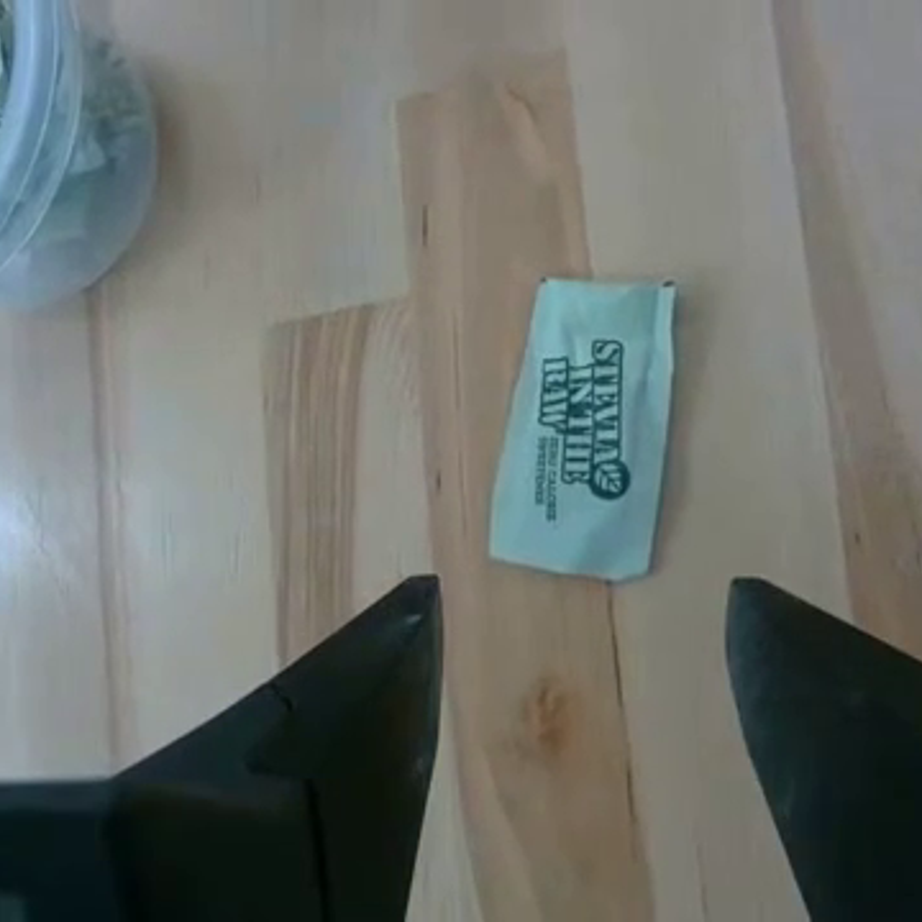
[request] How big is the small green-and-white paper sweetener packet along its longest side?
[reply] around 0.061 m
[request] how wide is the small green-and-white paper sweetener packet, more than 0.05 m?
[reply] no
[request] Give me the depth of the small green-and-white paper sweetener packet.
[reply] around 0.174 m
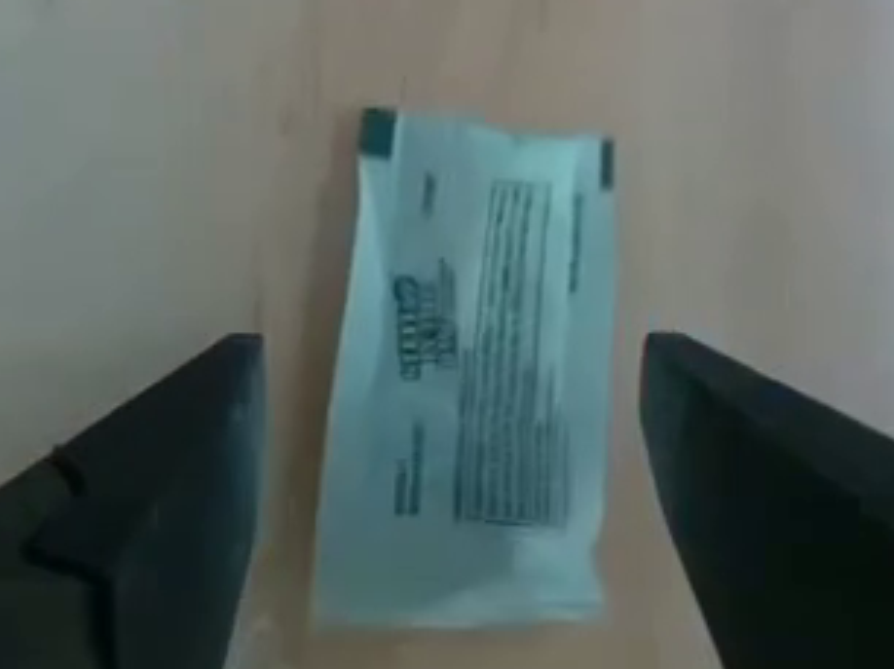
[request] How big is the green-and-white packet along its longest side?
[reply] around 0.061 m
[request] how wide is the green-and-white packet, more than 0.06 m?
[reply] no
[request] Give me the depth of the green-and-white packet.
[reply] around 0.117 m
